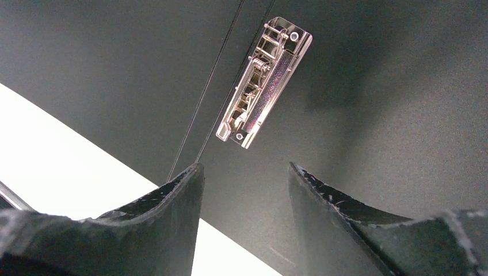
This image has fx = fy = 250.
the small metal clip est. width: 3.2 cm
the small metal clip major axis length: 10.0 cm
